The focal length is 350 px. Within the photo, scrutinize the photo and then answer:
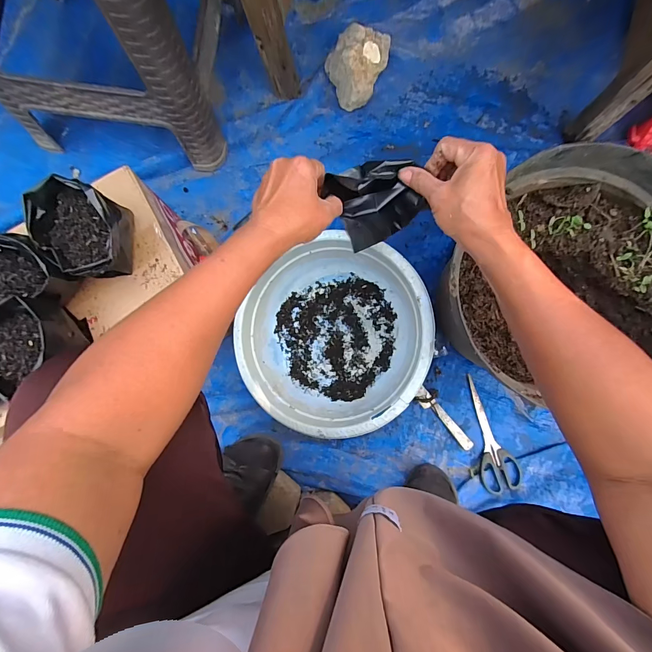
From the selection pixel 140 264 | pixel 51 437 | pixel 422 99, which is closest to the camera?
pixel 51 437

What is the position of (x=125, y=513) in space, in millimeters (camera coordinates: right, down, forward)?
(-116, 108, 201)

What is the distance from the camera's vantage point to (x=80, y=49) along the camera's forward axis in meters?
0.709

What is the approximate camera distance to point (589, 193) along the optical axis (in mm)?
461

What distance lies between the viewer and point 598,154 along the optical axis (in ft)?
1.410

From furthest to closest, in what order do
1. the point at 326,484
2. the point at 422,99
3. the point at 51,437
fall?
the point at 422,99 → the point at 326,484 → the point at 51,437

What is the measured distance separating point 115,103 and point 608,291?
0.789 m

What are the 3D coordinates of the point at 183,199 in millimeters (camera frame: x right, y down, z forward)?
(-283, -252, 688)

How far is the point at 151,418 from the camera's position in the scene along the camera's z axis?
22.2 centimetres

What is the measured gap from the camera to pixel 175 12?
65.7 cm

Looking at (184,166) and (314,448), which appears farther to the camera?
(184,166)

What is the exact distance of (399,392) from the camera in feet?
1.660

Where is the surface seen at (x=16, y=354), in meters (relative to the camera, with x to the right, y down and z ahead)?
(-0.368, 0.034, 0.413)

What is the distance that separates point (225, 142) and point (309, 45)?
26.2cm

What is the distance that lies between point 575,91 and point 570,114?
0.048m

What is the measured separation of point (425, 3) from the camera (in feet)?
2.291

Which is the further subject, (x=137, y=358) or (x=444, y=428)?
(x=444, y=428)

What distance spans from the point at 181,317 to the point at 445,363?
49.3 centimetres

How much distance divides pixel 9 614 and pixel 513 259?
34.5 cm

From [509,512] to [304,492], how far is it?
0.413 metres

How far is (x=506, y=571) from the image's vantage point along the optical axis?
9.10 inches

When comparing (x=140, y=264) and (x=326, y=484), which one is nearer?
(x=140, y=264)

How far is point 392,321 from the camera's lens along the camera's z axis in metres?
0.601
